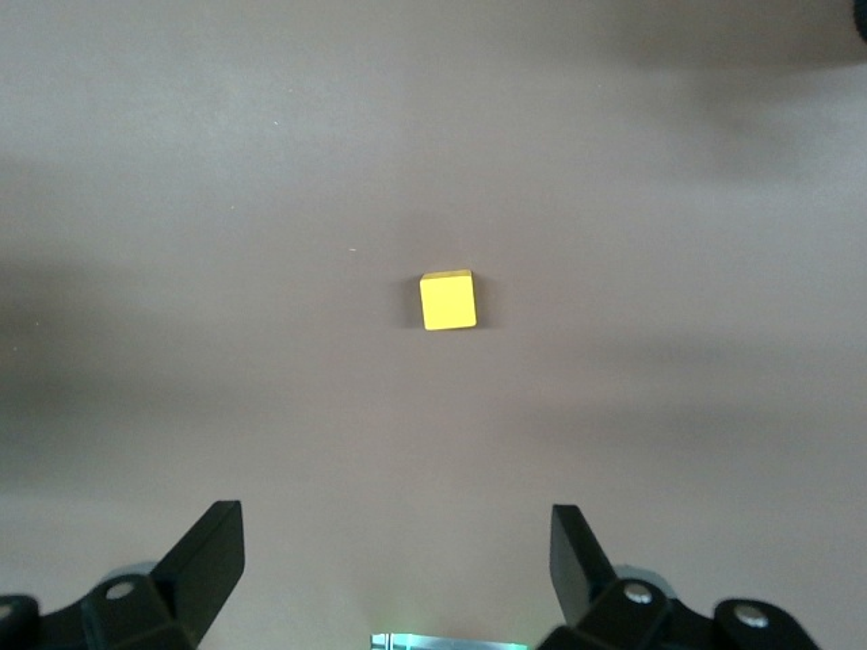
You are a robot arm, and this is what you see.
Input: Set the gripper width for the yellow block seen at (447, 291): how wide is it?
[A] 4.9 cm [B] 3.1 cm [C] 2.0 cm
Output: A
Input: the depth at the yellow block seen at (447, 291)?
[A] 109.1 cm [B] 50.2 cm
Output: B
